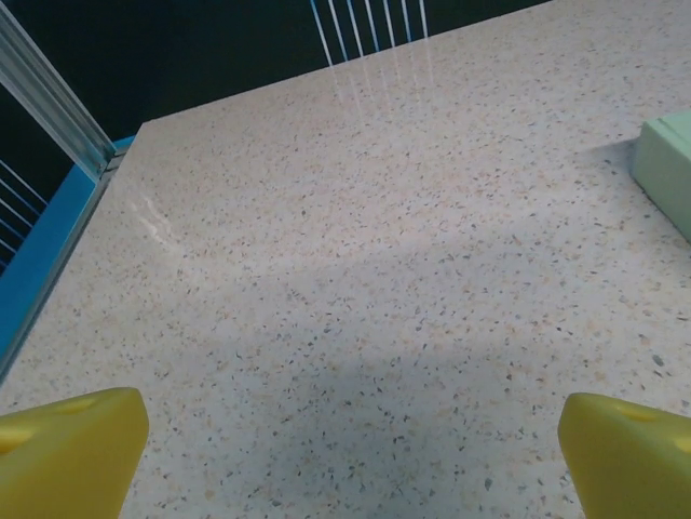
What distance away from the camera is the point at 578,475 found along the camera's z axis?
8.6 cm

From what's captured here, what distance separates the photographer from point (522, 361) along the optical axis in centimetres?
20.4

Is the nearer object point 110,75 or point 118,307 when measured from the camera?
point 118,307

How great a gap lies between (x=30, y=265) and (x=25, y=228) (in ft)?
0.161

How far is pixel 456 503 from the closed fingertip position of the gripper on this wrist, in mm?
114

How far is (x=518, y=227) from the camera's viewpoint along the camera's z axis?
258 millimetres

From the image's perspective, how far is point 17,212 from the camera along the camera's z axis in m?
0.436

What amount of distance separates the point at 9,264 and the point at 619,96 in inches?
22.09

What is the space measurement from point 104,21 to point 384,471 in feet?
1.683

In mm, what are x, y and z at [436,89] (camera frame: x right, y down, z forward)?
(85, -157, 388)

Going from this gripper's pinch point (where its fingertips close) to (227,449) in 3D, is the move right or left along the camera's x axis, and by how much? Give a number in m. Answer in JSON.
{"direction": "left", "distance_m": 0.062}

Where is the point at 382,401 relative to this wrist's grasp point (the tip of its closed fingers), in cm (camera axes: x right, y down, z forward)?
(1.7, 3.7, 11.7)

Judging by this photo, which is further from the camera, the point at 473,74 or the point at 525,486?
the point at 473,74

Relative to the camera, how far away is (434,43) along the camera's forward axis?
0.450 m

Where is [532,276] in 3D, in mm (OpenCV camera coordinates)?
(104, 10, 233)

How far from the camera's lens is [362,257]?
277 millimetres

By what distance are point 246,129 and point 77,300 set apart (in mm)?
229

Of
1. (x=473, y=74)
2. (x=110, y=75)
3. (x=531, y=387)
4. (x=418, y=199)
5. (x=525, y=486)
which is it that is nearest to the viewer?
(x=525, y=486)

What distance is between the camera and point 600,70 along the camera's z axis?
339 millimetres

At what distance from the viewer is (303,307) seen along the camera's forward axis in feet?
0.864

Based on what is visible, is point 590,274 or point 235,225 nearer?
point 590,274

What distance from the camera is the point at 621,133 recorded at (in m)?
0.286

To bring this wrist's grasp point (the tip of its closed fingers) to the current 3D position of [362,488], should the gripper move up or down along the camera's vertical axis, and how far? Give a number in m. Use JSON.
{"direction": "down", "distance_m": 0.068}

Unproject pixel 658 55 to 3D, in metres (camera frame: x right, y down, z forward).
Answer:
(0.249, -0.161, 0.331)

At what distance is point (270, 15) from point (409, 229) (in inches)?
12.41

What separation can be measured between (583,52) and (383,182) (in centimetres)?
22.0

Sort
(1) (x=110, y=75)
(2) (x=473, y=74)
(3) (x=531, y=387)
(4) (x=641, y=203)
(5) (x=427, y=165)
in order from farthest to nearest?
(1) (x=110, y=75) > (2) (x=473, y=74) > (5) (x=427, y=165) > (4) (x=641, y=203) > (3) (x=531, y=387)
